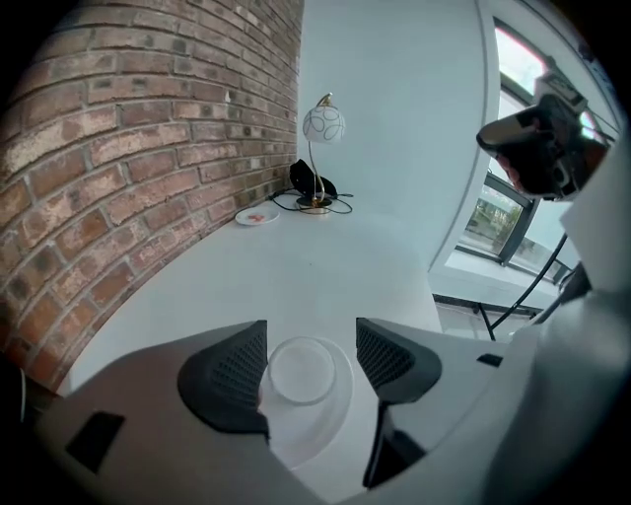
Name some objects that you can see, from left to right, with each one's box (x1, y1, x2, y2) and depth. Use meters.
- white plate: [236, 207, 280, 226], 0.496 m
- table lamp: [297, 93, 345, 209], 0.342 m

